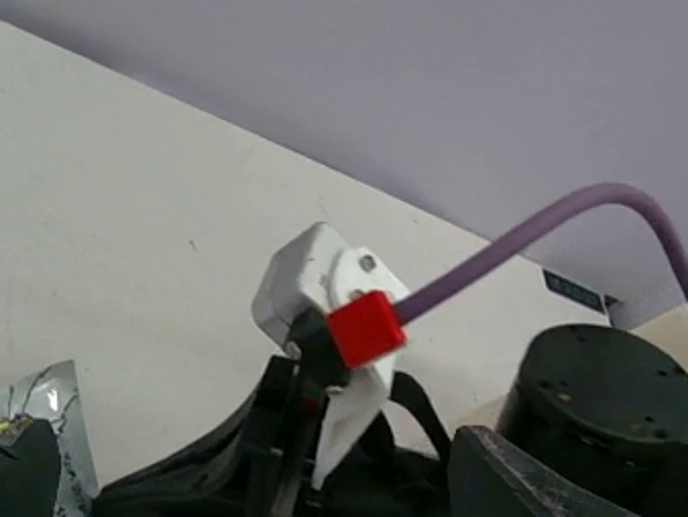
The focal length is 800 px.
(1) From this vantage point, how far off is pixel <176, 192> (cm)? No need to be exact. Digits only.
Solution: 70
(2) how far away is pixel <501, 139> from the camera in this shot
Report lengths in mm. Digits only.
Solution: 864
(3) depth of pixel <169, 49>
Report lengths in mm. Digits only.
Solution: 746
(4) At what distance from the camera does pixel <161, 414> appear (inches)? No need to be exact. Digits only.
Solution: 22
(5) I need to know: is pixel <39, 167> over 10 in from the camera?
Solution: yes
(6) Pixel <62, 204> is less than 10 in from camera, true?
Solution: no
